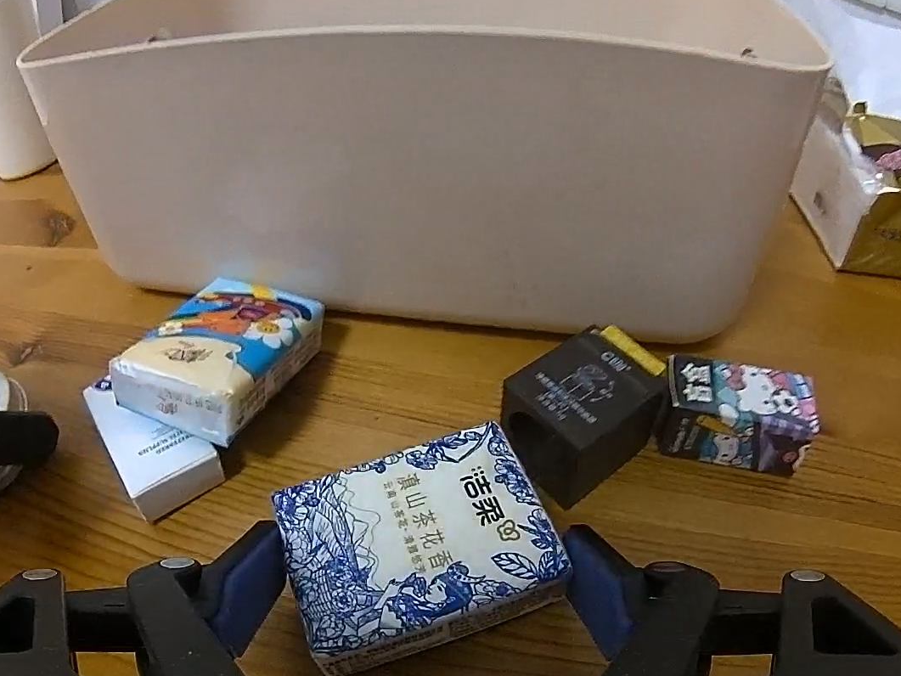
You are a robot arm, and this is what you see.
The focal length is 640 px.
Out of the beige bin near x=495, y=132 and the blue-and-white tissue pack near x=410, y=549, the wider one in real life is the beige bin.
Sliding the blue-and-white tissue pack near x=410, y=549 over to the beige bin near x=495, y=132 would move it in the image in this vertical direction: up.
